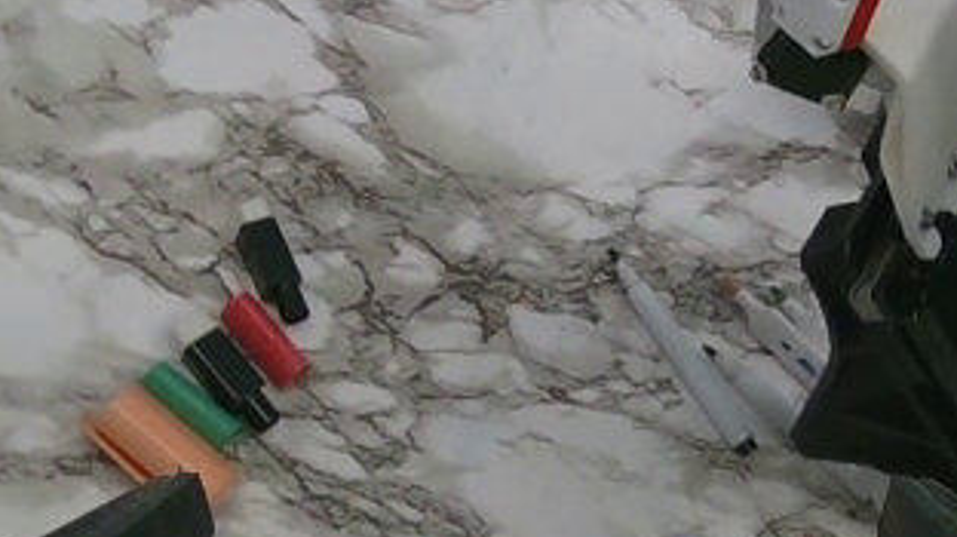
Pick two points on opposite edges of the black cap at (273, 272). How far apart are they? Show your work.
True span: about 3.3 cm
Endpoints: (251, 225), (296, 322)
Apparent span = sqrt((296 - 251)^2 + (322 - 225)^2) = 107 px
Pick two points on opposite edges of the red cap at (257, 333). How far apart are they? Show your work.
True span: about 3.3 cm
Endpoints: (230, 300), (298, 382)
Apparent span = sqrt((298 - 230)^2 + (382 - 300)^2) = 107 px
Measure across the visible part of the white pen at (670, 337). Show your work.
True span: about 8.2 cm
Endpoints: (614, 263), (752, 447)
Apparent span = sqrt((752 - 614)^2 + (447 - 263)^2) = 230 px
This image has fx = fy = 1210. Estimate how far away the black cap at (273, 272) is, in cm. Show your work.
Distance = focal length * true span / apparent span = 1210 * 3.3 / 107 = 37.3 cm
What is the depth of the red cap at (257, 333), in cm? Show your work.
Distance = focal length * true span / apparent span = 1210 * 3.3 / 107 = 37.3 cm
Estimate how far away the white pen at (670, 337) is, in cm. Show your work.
Distance = focal length * true span / apparent span = 1210 * 8.2 / 230 = 43.1 cm
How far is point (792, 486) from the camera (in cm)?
43.7
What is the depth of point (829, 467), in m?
0.444
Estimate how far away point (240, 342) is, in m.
0.368
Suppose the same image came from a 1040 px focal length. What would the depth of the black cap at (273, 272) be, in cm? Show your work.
Distance = focal length * true span / apparent span = 1040 * 3.3 / 107 = 32.1 cm
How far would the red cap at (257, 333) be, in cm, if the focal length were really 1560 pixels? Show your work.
Distance = focal length * true span / apparent span = 1560 * 3.3 / 107 = 48.1 cm
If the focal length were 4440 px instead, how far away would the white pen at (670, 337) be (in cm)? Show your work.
Distance = focal length * true span / apparent span = 4440 * 8.2 / 230 = 158.3 cm
